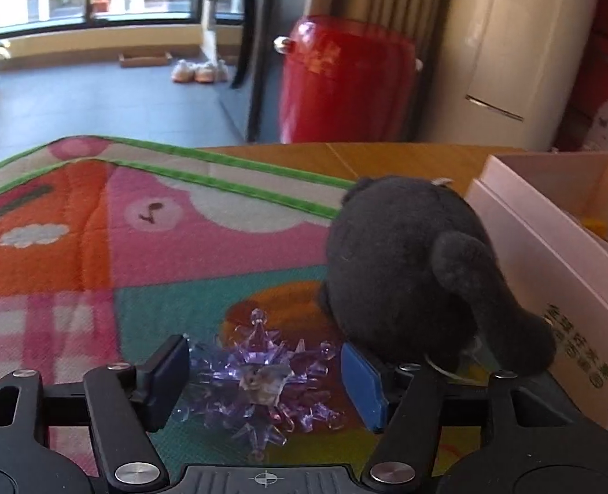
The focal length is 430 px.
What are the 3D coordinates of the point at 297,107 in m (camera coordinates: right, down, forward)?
(-0.010, -0.266, 0.807)

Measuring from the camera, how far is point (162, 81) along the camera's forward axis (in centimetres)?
188.0

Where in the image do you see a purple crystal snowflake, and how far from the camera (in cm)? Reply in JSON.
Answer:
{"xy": [258, 388], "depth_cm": 15.3}

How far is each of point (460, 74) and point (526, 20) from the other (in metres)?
0.20

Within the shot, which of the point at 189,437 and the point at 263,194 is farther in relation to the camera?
the point at 263,194

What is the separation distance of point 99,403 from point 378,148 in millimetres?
322

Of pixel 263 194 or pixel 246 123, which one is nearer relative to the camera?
pixel 263 194

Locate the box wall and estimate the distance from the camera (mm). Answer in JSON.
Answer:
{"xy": [599, 324], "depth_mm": 160}

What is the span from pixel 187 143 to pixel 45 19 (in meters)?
1.48

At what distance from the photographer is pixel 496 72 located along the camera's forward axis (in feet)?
2.57

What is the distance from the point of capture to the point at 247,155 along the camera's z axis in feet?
1.01

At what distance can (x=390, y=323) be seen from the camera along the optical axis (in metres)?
0.15

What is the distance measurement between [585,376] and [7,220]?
305 millimetres

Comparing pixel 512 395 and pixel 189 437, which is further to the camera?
pixel 189 437

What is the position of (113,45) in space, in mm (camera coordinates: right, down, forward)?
(-1032, -1116, 2058)

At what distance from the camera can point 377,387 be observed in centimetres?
9.9

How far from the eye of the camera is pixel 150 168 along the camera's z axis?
10.09 inches

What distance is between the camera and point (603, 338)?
0.16 meters

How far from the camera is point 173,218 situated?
0.729 ft
